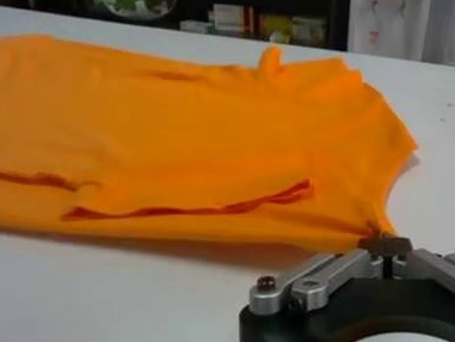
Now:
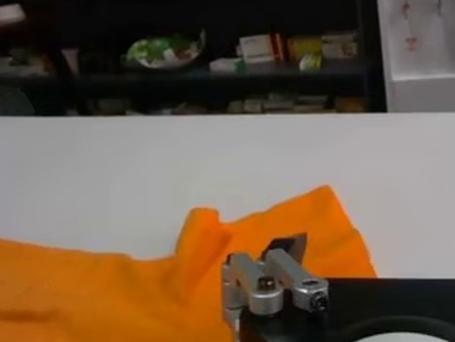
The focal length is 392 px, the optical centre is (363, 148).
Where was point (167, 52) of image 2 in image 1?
[139, 2]
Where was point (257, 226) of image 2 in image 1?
[286, 94]
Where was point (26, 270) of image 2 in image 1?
[124, 95]
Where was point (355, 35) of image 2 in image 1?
[324, 21]
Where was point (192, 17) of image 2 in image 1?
out of view
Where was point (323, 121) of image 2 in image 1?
[321, 52]
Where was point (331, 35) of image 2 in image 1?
[302, 17]
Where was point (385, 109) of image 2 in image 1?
hidden
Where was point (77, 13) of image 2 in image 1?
out of view
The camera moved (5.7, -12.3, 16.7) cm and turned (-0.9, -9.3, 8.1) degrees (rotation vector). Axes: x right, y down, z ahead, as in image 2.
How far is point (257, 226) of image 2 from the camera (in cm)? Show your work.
Match in image 1: (286, 94)
Lens distortion: small
Corrected for the turn = (286, 94) rotated by (0.9, 9.3, -8.1) degrees = (343, 96)
Parallax in y = 96 - 226 = -130 px
Pixels from centre = 96 - 148 = -52 px
Depth = (focal length * move down - pixels from centre * move ahead) / parallax = (392 * (-12.3) - (-52) * 16.7) / (-130) = (-4821.6 - (-868.4)) / (-130) = -3953.2 / (-130) = 30.4 cm
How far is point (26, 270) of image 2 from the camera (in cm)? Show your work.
Match in image 1: (124, 95)
Lens distortion: small
Corrected for the turn = (124, 95) rotated by (0.9, 9.3, -8.1) degrees = (199, 121)
Parallax in x = 199 - 26 = 173 px
Pixels from centre = 199 - 363 = -164 px
Depth = (focal length * move right - pixels from centre * move ahead) / parallax = (392 * 5.7 - (-164) * 16.7) / 173 = (2234.4 - (-2738.8)) / 173 = 4973.2 / 173 = 28.7 cm
